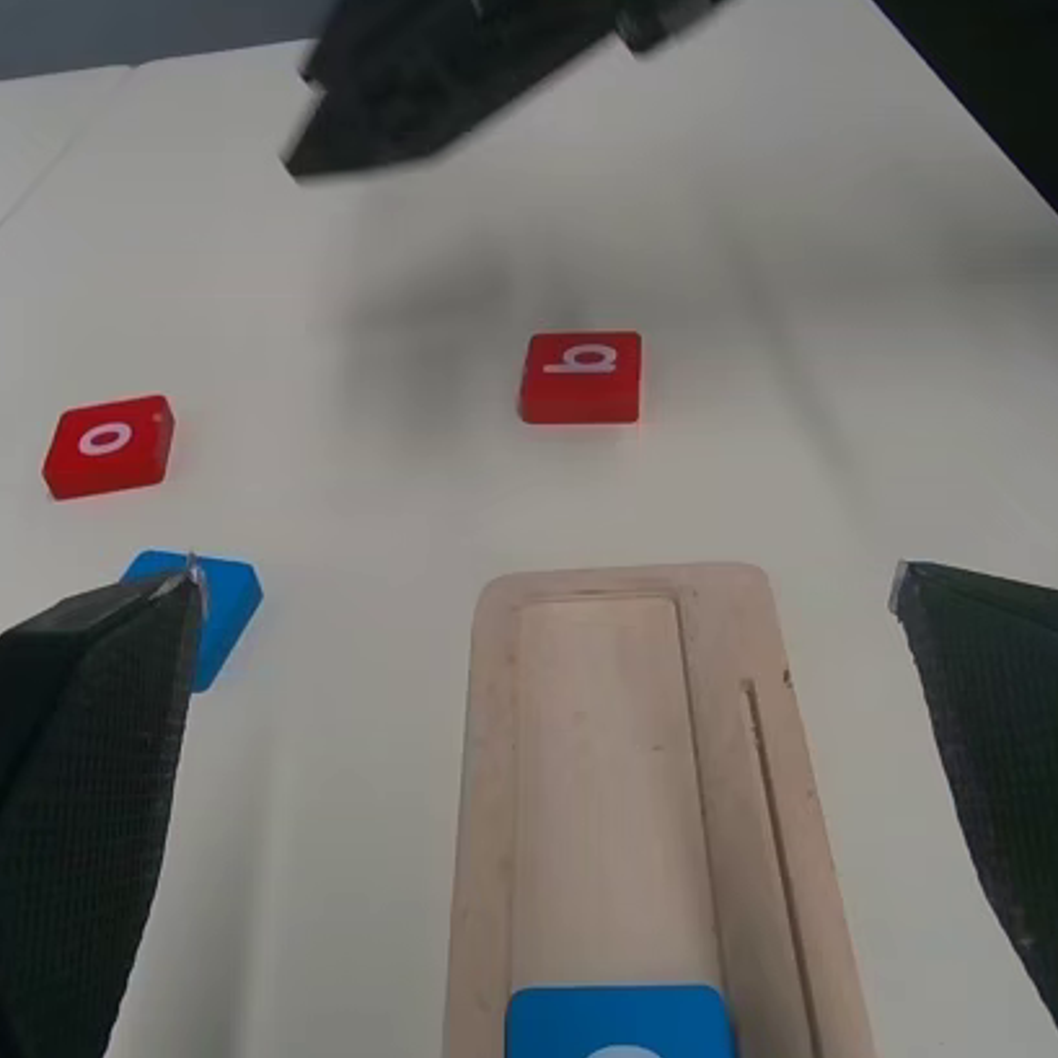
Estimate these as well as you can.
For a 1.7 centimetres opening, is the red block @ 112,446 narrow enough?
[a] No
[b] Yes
a
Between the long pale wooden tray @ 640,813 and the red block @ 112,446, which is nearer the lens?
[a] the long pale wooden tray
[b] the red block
a
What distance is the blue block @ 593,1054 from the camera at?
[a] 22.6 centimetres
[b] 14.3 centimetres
b
